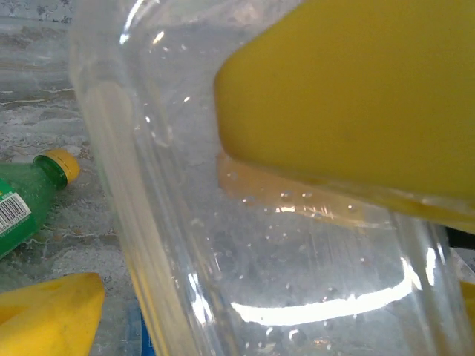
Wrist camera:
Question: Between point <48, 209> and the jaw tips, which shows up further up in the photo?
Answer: point <48, 209>

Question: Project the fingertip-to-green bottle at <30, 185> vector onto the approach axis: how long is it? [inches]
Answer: 4.3 inches

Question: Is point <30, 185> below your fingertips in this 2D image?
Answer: no

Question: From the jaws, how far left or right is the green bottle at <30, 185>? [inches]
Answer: left 5.9 inches

